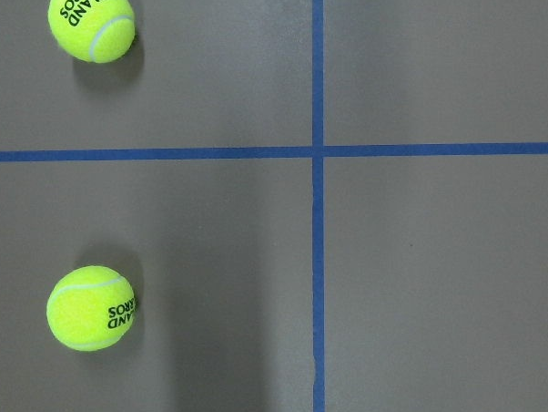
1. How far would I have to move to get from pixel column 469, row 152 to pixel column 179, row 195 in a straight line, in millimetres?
263
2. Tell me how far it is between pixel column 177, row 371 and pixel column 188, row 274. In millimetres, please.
88
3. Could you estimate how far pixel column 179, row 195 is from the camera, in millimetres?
388
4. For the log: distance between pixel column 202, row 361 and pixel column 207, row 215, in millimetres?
132
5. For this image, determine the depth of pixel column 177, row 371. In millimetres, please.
382
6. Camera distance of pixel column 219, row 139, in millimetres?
388
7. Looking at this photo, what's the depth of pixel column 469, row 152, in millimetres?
370
